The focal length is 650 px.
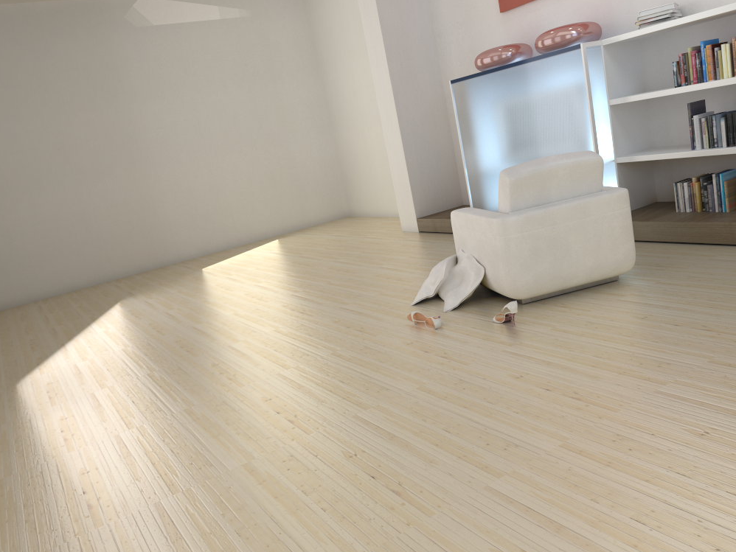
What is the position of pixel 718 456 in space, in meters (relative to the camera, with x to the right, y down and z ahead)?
(1.12, 0.58, 2.09)

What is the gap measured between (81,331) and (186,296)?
1.04 meters

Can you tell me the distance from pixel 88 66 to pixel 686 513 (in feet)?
28.4

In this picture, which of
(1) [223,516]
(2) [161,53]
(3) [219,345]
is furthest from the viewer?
(2) [161,53]

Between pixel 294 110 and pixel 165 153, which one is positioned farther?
pixel 294 110

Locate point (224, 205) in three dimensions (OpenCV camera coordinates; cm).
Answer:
(-208, -103, 949)

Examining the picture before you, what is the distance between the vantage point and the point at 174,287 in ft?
23.9

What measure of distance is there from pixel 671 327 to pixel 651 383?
2.18ft

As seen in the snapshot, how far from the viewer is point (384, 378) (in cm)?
333

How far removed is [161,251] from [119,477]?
6625 millimetres

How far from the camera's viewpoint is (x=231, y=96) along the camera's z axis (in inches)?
370

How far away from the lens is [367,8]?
722cm

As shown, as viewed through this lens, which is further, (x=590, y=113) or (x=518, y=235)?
(x=590, y=113)

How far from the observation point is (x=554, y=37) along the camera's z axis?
17.5 ft

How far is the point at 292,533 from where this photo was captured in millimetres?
2148

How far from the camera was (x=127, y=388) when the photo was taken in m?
4.04

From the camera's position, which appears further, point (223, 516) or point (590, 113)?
point (590, 113)

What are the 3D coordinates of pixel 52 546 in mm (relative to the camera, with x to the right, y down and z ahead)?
(-1143, 981, 2377)

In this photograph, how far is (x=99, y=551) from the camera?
2.28 m

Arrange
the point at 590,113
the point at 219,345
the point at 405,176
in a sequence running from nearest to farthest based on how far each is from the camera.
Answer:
the point at 219,345
the point at 590,113
the point at 405,176

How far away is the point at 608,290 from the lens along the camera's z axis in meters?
4.02

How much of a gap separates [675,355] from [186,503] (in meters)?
2.15

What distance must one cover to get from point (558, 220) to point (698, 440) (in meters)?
1.92
